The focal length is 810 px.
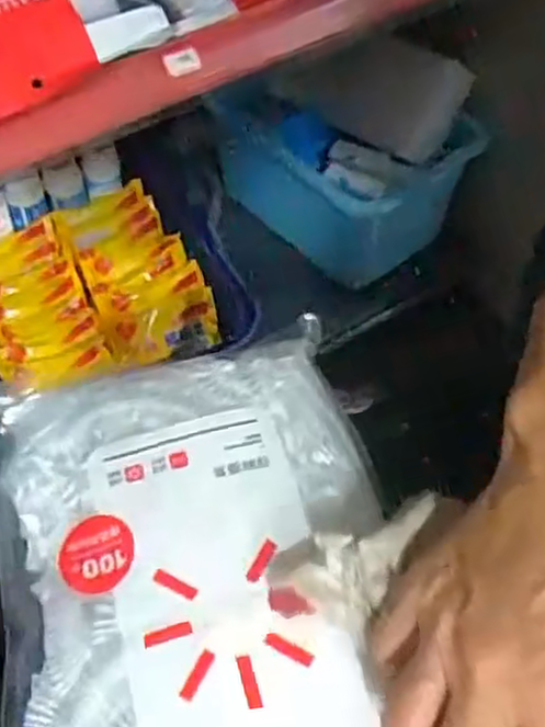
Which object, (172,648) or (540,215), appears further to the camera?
(540,215)

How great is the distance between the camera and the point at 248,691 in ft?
1.00

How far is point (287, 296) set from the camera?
854 mm

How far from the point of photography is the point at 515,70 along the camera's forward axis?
771mm

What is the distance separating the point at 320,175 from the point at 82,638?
1.883 ft

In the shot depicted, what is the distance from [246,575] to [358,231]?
1.868 ft

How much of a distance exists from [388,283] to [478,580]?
0.61 metres

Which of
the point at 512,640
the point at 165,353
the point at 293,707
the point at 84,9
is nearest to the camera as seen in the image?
the point at 512,640

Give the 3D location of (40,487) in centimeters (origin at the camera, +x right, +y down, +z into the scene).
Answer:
(-10.6, 5.6, 36.4)

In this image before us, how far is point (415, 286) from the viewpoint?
85.7 centimetres

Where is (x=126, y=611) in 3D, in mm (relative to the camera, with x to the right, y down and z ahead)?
(-59, 100, 326)

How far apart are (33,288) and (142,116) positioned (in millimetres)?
310

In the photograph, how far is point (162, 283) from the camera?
0.80 meters

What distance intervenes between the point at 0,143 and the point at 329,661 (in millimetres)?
368

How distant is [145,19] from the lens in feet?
1.70

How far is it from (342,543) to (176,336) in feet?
1.58

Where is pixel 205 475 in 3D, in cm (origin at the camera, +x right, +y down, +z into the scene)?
(-3.0, 4.9, 35.7)

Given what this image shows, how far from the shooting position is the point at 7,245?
81.8 cm

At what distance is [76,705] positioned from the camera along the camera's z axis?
0.31 metres

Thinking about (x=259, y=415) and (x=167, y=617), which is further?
(x=259, y=415)

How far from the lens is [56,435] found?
0.38 m

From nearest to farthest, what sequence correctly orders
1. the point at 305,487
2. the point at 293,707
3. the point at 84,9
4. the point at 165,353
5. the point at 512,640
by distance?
the point at 512,640
the point at 293,707
the point at 305,487
the point at 84,9
the point at 165,353

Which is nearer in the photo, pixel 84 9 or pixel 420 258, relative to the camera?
pixel 84 9
